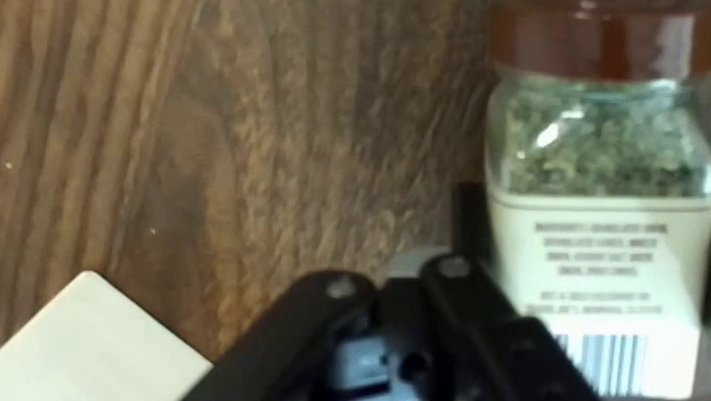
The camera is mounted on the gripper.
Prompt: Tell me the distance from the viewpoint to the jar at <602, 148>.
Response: Around 13.1 centimetres.

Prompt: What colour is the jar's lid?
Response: The jar's lid is reddish-brown.

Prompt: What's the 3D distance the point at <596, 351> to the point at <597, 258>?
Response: Around 1.9 centimetres.

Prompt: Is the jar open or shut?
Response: Shut

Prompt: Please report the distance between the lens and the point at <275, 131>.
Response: Around 19.0 centimetres.

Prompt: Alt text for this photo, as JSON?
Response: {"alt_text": "A labelled glass jar of dried green flakes on a dark wooden surface, with a black gripper in front and a pale flat object at the lower left."}

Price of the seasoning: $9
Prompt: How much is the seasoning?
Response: The seasoning costs $9.

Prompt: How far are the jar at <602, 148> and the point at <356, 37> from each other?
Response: Around 7.3 centimetres.

